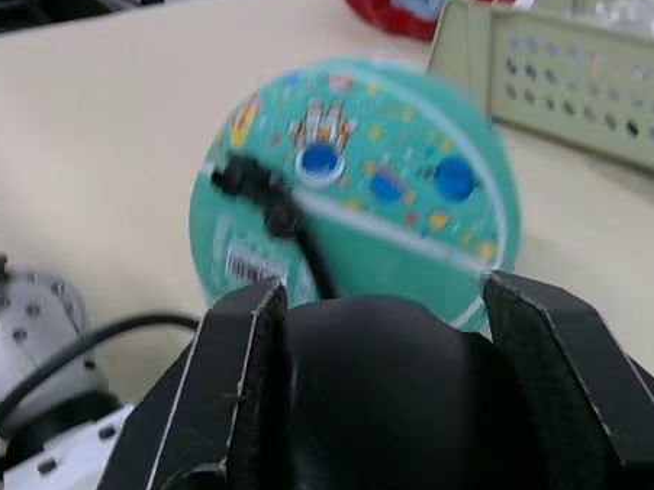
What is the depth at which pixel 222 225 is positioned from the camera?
27.2 cm

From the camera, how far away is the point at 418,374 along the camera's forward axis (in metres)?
0.075

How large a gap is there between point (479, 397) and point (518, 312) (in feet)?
0.042

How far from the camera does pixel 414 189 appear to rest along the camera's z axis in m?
0.256

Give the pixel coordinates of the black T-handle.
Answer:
(387, 451)

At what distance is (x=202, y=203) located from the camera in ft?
0.956

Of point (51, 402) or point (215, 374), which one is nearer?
point (215, 374)

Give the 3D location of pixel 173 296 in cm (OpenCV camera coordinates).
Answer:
(-9.9, 3.3, 36.8)

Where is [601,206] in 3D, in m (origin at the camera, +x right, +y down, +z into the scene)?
(0.222, -0.031, 0.459)

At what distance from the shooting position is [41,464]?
0.200m

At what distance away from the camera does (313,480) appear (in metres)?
0.064

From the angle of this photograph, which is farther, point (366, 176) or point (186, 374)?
point (366, 176)

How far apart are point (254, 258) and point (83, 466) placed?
0.109 m

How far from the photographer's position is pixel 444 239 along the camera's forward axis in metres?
0.254

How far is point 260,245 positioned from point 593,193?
1.097ft

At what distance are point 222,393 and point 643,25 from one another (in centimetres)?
58.0

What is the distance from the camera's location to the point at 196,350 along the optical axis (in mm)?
68

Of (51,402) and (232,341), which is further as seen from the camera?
(51,402)
